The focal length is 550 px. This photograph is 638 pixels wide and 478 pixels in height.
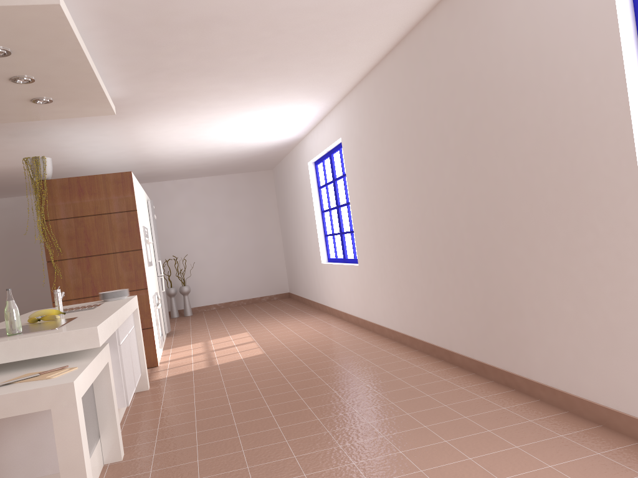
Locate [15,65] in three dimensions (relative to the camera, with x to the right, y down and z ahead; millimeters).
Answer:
(-1835, -1050, 3345)

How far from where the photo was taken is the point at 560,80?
262 cm

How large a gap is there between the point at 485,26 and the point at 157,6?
1.87m

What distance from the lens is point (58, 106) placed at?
429 centimetres

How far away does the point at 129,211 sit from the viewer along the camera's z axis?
5.57 meters

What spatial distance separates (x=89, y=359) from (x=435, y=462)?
1.69 m

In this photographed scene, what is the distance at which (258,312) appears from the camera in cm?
895

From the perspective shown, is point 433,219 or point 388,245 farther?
point 388,245

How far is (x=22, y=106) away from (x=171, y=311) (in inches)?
245

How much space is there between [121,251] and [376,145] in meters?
2.74

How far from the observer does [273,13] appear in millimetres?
3434

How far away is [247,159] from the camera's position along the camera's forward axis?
8.97 m

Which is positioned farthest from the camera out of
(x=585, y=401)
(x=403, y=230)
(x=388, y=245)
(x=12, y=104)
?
(x=388, y=245)

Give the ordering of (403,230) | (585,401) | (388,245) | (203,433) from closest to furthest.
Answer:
(585,401)
(203,433)
(403,230)
(388,245)

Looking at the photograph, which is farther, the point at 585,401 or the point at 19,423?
the point at 585,401

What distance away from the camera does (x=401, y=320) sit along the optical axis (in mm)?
5069

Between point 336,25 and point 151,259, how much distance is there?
3910 millimetres

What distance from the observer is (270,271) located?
1063cm

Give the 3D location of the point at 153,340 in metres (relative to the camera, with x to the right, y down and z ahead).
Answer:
(-1.67, 1.02, 5.59)

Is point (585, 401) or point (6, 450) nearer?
point (6, 450)

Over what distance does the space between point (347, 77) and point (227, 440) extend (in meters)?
3.35

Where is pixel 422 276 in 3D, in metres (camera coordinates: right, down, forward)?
(0.84, 0.31, 4.48)

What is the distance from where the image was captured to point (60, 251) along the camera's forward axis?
5.41 meters
